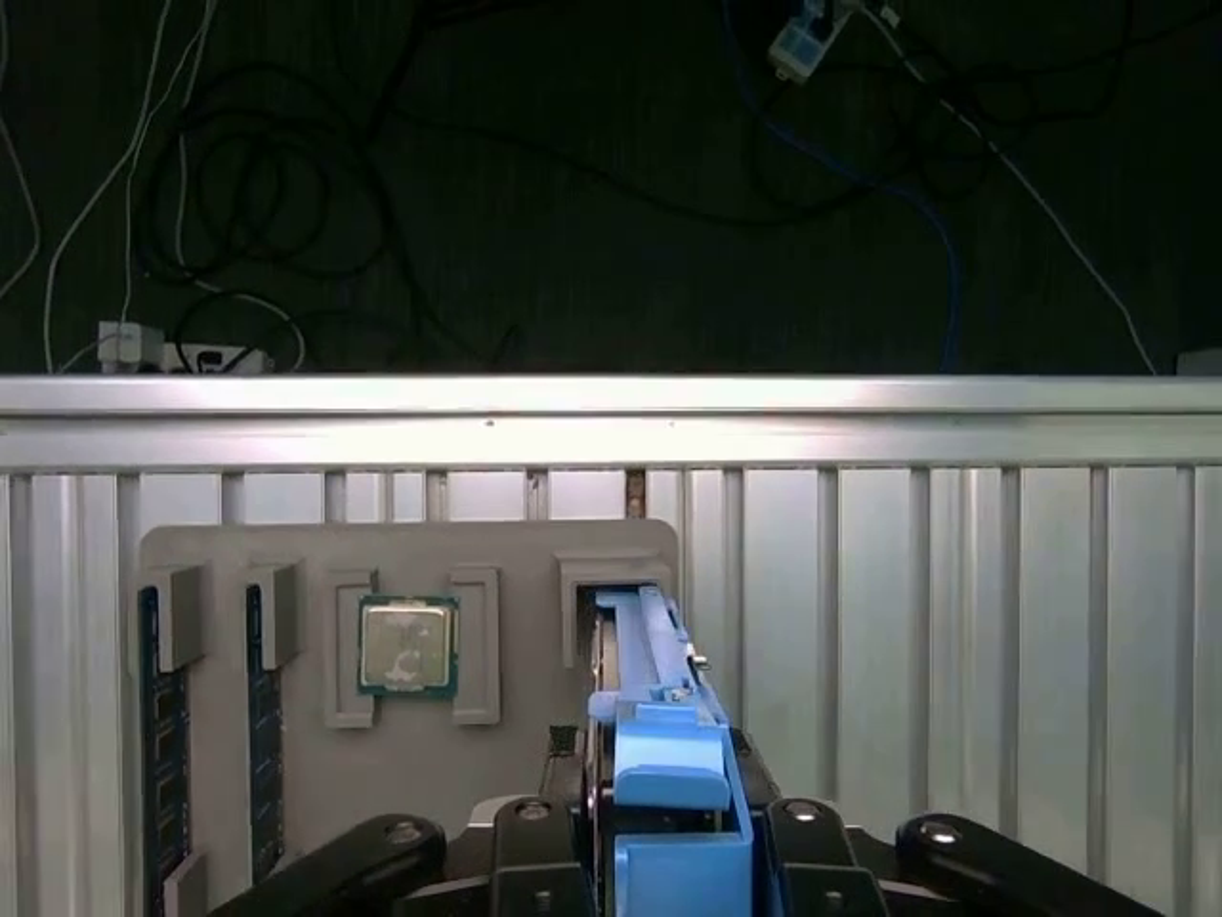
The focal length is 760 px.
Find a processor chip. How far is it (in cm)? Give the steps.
Position in the image: (409, 658)
Endpoints: (408, 598), (408, 694)
Size in the image = 694 - 598 = 96 px
Real size: about 3.6 cm
Distance from the camera = focal length * real size / size in the image = 760 * 3.6 / 96 = 28.5 cm
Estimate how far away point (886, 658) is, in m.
0.316
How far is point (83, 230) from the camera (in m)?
1.106
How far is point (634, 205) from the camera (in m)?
1.150
